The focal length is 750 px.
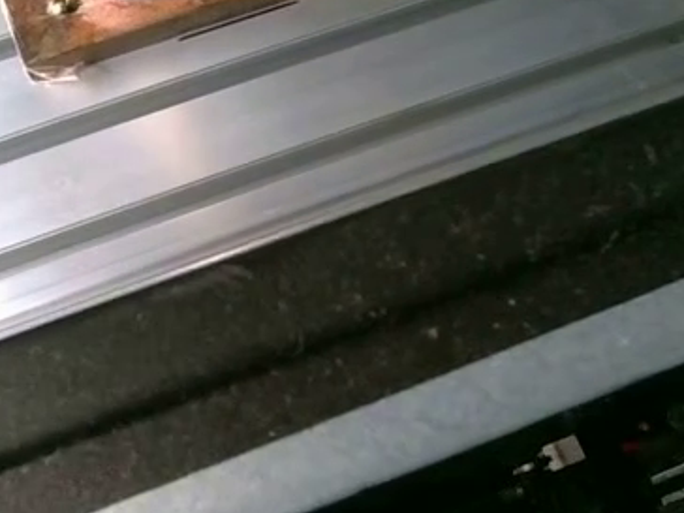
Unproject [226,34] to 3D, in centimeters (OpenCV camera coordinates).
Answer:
(-4.0, -7.7, 26.4)

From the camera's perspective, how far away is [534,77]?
0.261 metres

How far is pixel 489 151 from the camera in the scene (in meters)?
0.251

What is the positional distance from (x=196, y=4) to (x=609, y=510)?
204 millimetres

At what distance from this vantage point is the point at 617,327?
53mm

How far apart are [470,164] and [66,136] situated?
0.135 meters

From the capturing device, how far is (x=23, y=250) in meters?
0.234

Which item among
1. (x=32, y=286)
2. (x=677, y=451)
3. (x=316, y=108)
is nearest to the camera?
(x=677, y=451)

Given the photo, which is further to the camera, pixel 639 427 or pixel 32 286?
pixel 32 286

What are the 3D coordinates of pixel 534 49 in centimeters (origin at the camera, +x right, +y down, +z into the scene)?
(6.6, -7.1, 26.5)

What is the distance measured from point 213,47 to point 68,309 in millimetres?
103

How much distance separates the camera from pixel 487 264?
0.173 feet

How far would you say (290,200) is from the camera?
243 mm

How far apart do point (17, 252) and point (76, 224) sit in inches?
0.80

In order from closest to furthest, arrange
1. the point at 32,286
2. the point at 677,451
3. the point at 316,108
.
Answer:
the point at 677,451
the point at 32,286
the point at 316,108

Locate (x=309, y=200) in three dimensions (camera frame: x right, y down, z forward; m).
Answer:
(-0.011, -0.018, 0.243)

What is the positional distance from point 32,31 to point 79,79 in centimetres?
2.2

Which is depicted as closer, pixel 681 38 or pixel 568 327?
pixel 568 327

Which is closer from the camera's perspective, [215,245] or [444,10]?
[215,245]

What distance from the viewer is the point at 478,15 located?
0.885 ft

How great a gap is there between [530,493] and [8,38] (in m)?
0.228

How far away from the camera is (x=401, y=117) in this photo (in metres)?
0.254

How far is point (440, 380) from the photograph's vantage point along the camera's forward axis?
0.169 ft
